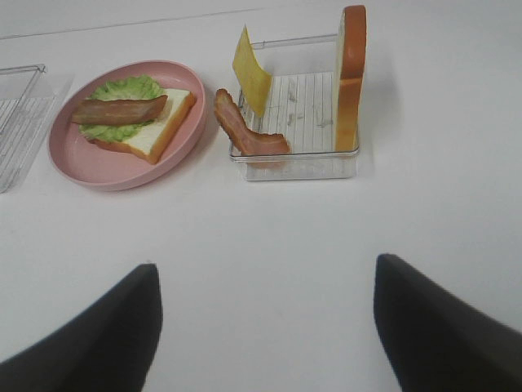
In the camera view, which way is the bread at x=348, y=71 from the plate at x=95, y=167: left or right?
a) right
b) left

a) right

So in this frame, is the gripper off to the left or the right of the orange crust at x=171, y=128?
a) right
b) left

a) right

Tell me if the sandwich at x=133, y=116 is on the right or left side of the gripper as shown in the photo.
a) left
b) right

a) left

To reach the bread at x=348, y=71 in this image, which way should the plate at x=95, y=167 go vertically?
a) up
b) down

a) up

Looking at this image, if the gripper moves 20 cm forward, will the fingertips travel beyond the sandwich at x=133, y=116?
a) Yes
b) No

b) No

